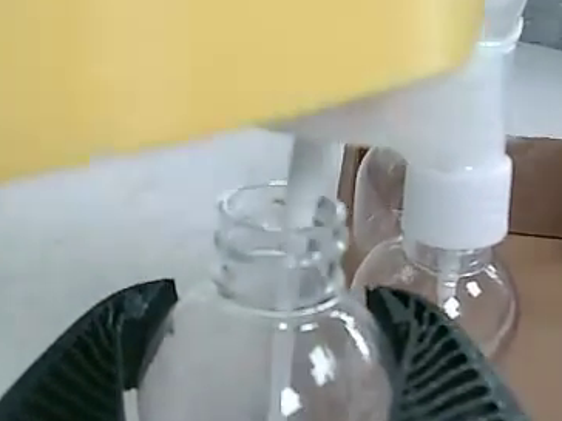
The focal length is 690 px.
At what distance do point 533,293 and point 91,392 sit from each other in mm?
253

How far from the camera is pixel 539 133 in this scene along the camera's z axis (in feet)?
1.431

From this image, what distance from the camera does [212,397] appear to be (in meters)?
0.118

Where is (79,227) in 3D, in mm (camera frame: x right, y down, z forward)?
(-101, 9, 348)

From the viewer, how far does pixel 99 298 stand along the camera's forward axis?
307mm

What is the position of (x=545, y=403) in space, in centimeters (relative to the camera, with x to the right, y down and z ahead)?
(10.0, 7.3, 26.4)

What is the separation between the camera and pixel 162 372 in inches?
4.77

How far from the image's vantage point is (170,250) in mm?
335

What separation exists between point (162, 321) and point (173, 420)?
18 mm

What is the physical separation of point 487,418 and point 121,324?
2.38 inches

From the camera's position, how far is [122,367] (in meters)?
0.112

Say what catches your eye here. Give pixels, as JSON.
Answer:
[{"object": "clear plastic bottle", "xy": [263, 400]}]

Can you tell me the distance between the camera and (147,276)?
318mm

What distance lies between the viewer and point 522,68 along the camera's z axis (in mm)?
504

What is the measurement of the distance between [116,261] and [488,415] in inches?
10.06
